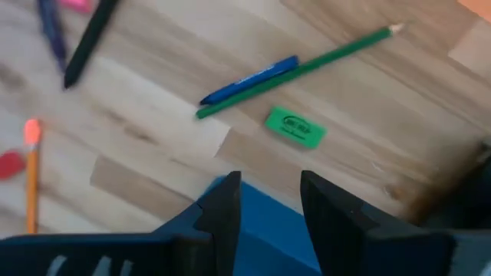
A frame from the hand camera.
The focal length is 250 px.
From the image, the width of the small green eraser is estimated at 2.1 centimeters.
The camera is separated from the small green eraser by 20.8 centimeters.
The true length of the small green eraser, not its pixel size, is 4.9 centimeters.
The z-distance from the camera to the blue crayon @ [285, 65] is 19.3 centimeters.
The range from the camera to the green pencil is 17.7 centimeters.
